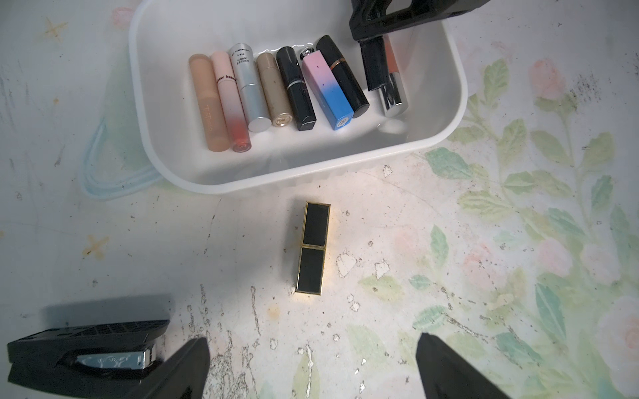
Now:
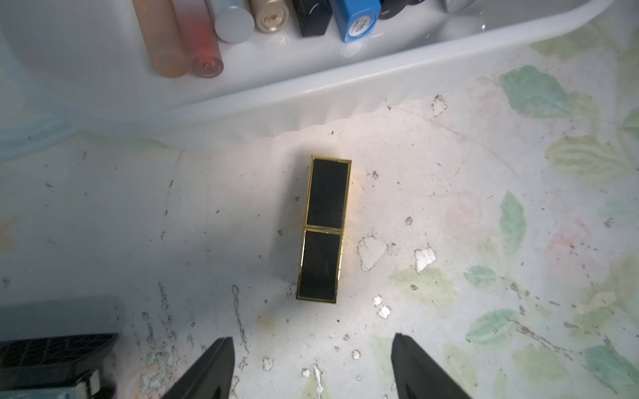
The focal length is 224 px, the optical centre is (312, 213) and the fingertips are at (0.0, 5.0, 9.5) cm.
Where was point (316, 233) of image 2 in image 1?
[308, 249]
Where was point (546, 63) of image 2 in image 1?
[453, 146]
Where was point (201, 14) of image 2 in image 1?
[240, 119]
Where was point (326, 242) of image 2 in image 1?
[315, 254]
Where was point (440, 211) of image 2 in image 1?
[390, 237]
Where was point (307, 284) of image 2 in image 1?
[302, 282]
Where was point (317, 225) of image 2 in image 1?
[309, 244]
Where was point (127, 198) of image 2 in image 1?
[183, 226]
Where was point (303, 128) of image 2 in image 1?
[300, 184]
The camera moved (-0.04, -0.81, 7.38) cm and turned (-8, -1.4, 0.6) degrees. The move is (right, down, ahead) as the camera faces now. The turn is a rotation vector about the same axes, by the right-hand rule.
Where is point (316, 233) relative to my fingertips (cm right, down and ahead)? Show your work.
Match in image 1: (308, 249)
Lens distortion: small
Corrected for the turn = (308, 249) rotated by (8, 1.4, -0.6) degrees = (314, 217)
Disparity in y = 217 - 233 = -16 px
Pixels from centre = 217 - 213 = 4 px
Depth = (focal length * move down - pixels from centre * move ahead) / disparity = (224 * (-0.81) - 4 * 7.38) / (-16) = (-181.44 - 29.52) / (-16) = -210.96 / (-16) = 13.2 cm
Right of the camera = (x - centre x) * depth / focal length = (316 - 312) * 13.2 / 224 = 0.2 cm
Down from the camera = (y - centre y) * depth / focal length = (233 - 213) * 13.2 / 224 = 1.2 cm
Offset = (right, down, depth) - fingertips = (0.2, 1.2, 13.2) - (0.0, 5.0, 9.5) = (0.2, -3.8, 3.7) cm
Is that point where the fingertips would close? no
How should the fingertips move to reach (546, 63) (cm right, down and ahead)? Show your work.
Match in image 1: (453, 146)
Lens distortion: small
Corrected for the turn = (453, 146) rotated by (8, 1.4, -0.6) degrees = (468, 107)
Disparity in x = 468 - 546 = -78 px
Pixels from centre = 468 - 312 = 156 px
Depth = (focal length * move right - pixels from centre * move ahead) / disparity = (224 * (-0.04) - 156 * 7.38) / (-78) = (-8.96 - 1151.28) / (-78) = -1160.24 / (-78) = 14.9 cm
Right of the camera ≈ 15.6 cm
Down from the camera ≈ -9.4 cm
Offset = (right, down, depth) - fingertips = (15.6, -9.4, 14.9) - (0.0, 5.0, 9.5) = (15.6, -14.4, 5.4) cm
Is that point where the fingertips would close? no
